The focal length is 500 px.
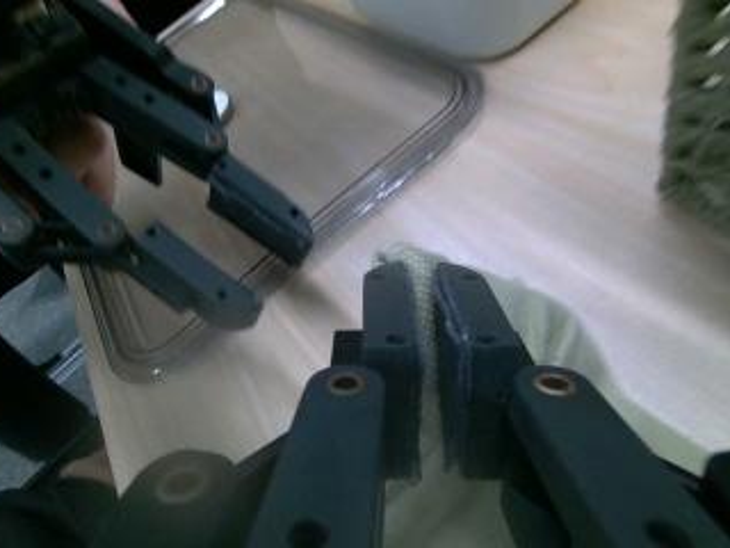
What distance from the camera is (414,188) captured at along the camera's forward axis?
201 mm

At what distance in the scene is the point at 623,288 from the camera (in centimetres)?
14.4

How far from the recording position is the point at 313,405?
64 mm

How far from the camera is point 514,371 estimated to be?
0.246ft

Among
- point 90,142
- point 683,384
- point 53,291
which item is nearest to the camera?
point 683,384

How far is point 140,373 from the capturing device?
0.649 ft

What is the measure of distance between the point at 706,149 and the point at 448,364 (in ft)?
0.32

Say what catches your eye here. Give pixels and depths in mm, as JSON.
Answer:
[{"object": "sock", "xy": [548, 332], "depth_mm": 130}]

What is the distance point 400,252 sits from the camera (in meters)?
0.12

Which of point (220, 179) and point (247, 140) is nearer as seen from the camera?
point (220, 179)

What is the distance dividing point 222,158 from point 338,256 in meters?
0.06

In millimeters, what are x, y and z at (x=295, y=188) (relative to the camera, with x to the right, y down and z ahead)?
(-32, -40, 230)

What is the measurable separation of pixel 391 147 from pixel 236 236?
81 mm

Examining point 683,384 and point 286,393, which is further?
point 286,393

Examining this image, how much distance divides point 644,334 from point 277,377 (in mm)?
118

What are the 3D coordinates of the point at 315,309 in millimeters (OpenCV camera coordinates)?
(-18, 13, 187)

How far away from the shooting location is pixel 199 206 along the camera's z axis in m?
0.25

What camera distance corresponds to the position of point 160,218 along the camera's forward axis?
26.1 cm
